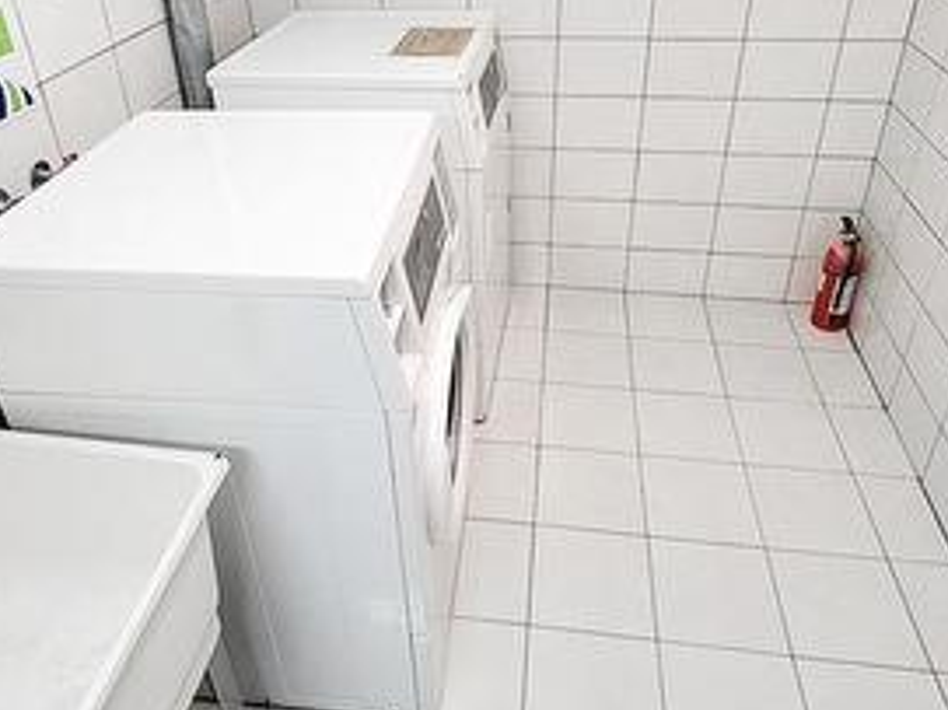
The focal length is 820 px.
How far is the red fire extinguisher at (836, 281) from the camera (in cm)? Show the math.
Edge pixels: (853, 216), (825, 332)
Real size: about 37.5 cm
Size in the image = sqrt((853 - 825)^2 + (332 - 216)^2) = 119 px
Depth = focal length * real size / size in the image = 820 * 37.5 / 119 = 258.4 cm
